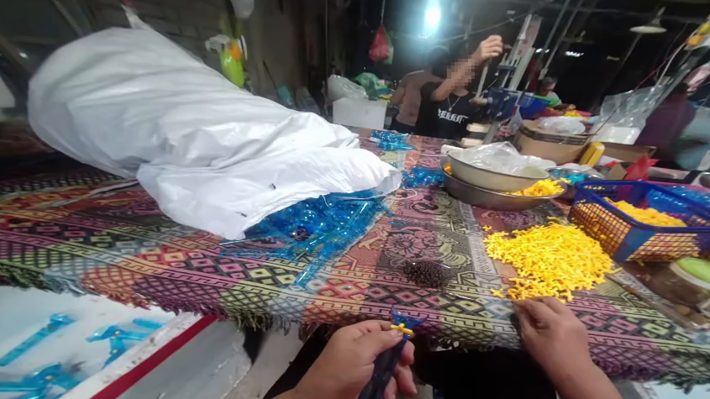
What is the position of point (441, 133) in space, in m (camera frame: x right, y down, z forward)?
(0.512, -0.504, 1.587)

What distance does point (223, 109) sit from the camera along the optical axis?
575 millimetres

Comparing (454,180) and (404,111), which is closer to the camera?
(454,180)

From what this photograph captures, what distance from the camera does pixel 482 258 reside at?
465 mm

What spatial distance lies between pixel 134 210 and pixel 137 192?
0.321 ft

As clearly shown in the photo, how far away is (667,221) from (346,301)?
27.23 inches

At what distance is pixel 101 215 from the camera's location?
21.81 inches

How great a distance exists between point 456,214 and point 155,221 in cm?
63.3

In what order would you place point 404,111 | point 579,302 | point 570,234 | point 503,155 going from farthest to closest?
point 404,111, point 503,155, point 570,234, point 579,302

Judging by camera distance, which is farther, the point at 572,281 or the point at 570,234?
the point at 570,234

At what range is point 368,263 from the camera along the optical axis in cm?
44.3

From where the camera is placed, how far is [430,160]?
42.88 inches

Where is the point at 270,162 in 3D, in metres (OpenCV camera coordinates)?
(-0.145, -0.084, 0.519)

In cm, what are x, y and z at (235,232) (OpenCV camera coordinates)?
(-19.3, 7.5, 46.2)

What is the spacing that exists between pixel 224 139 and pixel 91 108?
20.6 cm

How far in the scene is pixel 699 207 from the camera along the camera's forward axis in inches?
18.35

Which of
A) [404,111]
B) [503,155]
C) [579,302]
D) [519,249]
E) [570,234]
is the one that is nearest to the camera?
[579,302]

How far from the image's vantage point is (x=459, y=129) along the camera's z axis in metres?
1.573

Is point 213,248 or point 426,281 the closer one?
point 426,281

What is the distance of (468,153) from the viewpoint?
0.657 meters

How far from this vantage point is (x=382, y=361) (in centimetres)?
23.7

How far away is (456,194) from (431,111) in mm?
1006

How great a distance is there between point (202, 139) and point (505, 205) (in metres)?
0.653
